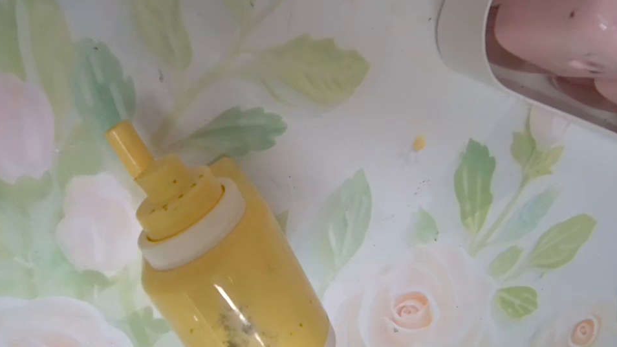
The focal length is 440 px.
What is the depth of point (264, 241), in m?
0.13
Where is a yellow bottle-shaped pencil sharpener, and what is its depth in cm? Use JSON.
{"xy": [227, 286], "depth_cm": 12.6}
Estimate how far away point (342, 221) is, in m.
0.23
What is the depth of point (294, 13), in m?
0.19
